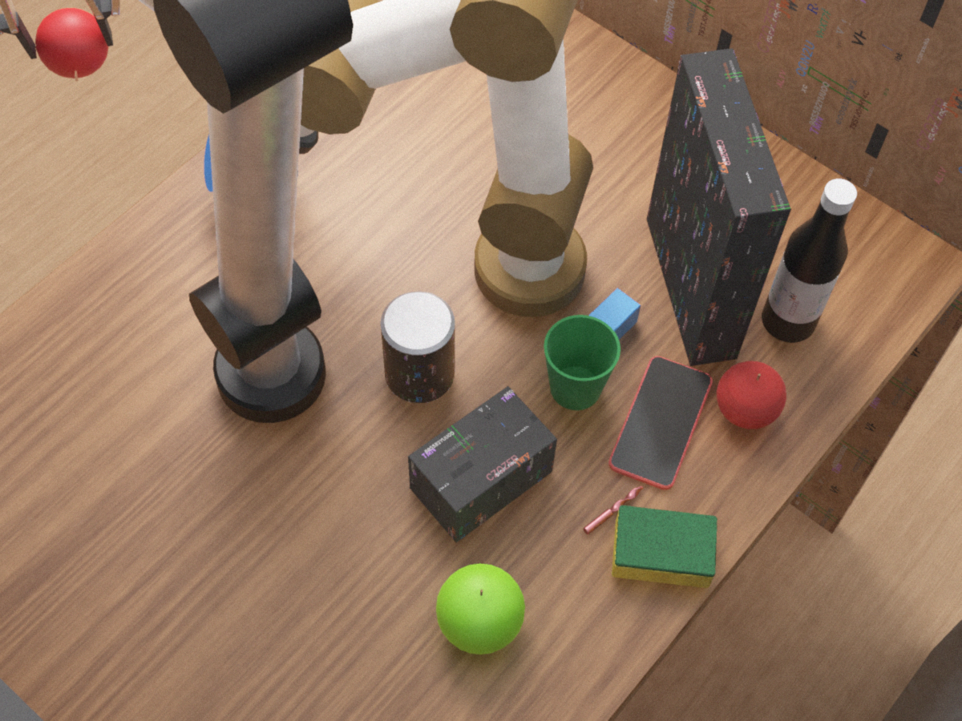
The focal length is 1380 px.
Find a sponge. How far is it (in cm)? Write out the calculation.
Pixel: (664, 546)
Edges: (614, 540), (715, 552)
Size in the image = sqrt((715 - 614)^2 + (552 - 540)^2) = 102 px
True size: about 9.8 cm
Distance = focal length * true size / size in the image = 1380 * 9.8 / 102 = 132.6 cm
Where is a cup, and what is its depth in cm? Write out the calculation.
Pixel: (580, 358)
Edges: (555, 400), (596, 318)
Size in the image = sqrt((596 - 555)^2 + (400 - 318)^2) = 92 px
True size: about 9.6 cm
Distance = focal length * true size / size in the image = 1380 * 9.6 / 92 = 144.0 cm
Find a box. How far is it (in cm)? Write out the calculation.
Pixel: (482, 463)
Edges: (424, 505), (539, 419)
Size in the image = sqrt((539 - 424)^2 + (505 - 419)^2) = 144 px
True size: about 14.2 cm
Distance = focal length * true size / size in the image = 1380 * 14.2 / 144 = 136.1 cm
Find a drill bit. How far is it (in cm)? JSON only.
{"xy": [610, 511], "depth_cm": 138.2}
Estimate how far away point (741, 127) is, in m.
1.291
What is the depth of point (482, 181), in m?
1.594
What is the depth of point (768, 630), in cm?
227.8
